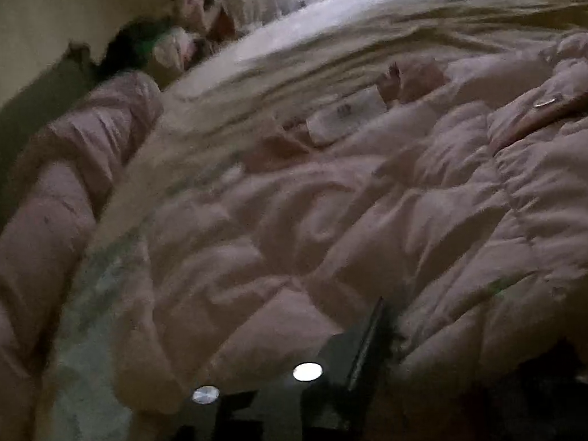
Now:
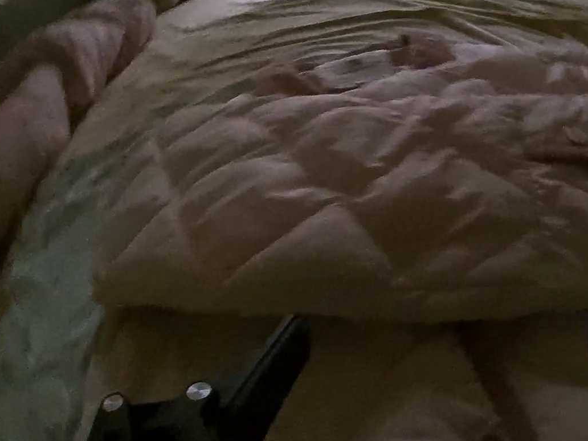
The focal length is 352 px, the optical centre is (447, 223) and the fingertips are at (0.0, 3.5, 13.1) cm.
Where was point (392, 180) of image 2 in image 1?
[343, 245]
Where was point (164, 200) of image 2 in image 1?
[147, 302]
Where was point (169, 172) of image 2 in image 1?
[150, 271]
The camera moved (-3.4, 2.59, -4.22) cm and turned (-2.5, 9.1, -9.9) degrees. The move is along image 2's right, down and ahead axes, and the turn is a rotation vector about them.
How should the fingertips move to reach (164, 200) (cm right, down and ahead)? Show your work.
Same point in image 1: (147, 302)
Lens distortion: too large to triangulate
Depth: about 16.7 cm
Right of the camera: about -17.8 cm
Down from the camera: about -1.4 cm
From the fingertips = (right, down, depth) - fingertips = (-17.8, -1.4, 16.7) - (0.0, 3.5, 13.1) = (-17.8, -4.9, 3.6) cm
Between the fingers? no
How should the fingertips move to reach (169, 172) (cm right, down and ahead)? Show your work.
Same point in image 1: (150, 271)
Lens distortion: too large to triangulate
Depth: about 18.2 cm
Right of the camera: about -19.0 cm
Down from the camera: about -3.4 cm
From the fingertips = (right, down, depth) - fingertips = (-19.0, -3.4, 18.2) - (0.0, 3.5, 13.1) = (-19.0, -6.9, 5.1) cm
Between the fingers? no
